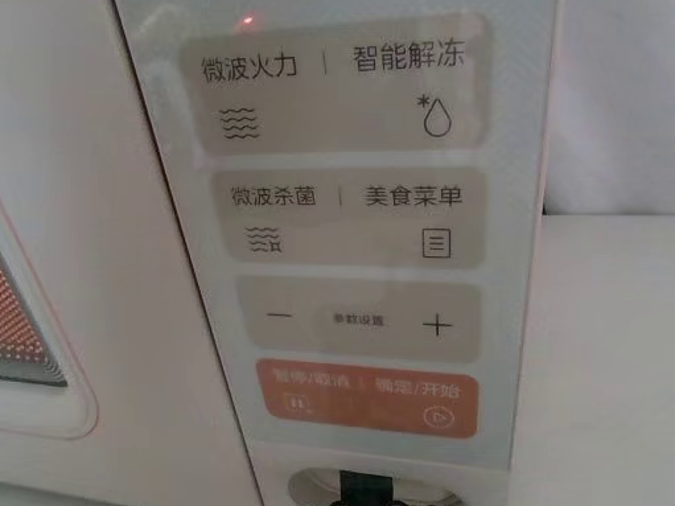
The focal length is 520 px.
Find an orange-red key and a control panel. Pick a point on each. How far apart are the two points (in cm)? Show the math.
Orange-red key: at (365, 399), depth ≈ 13.7 cm
Control panel: at (352, 226), depth ≈ 11.0 cm
Difference in the image plane ≈ 4.3 cm
Depth difference = 13.7 − 11.0 = 2.7 cm
Total distance = √(difference in the image plane² + depth difference²) = √(4.3² + 2.7²) = 5.1 cm
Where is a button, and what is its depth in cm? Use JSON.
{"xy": [371, 502], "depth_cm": 14.4}
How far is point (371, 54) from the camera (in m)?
0.091
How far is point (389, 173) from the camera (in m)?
0.102
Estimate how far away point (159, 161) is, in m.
0.114
